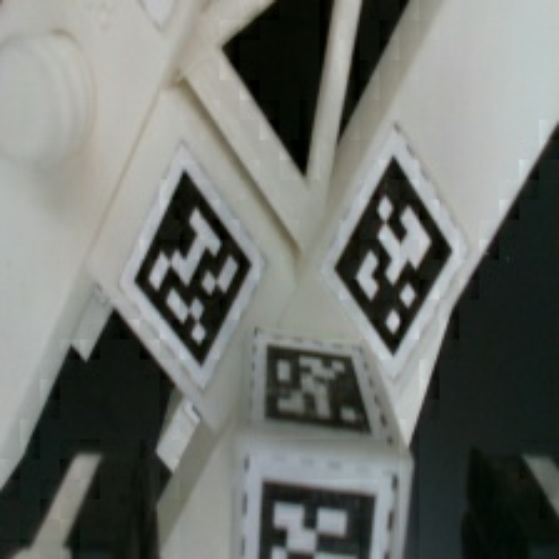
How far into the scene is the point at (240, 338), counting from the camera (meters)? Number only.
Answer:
0.095
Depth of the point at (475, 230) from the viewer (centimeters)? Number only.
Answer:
9.2
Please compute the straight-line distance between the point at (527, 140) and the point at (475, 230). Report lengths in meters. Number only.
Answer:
0.015
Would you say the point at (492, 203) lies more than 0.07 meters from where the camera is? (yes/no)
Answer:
Yes
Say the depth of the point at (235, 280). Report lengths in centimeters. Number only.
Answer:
9.3
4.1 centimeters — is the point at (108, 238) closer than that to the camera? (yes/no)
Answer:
No
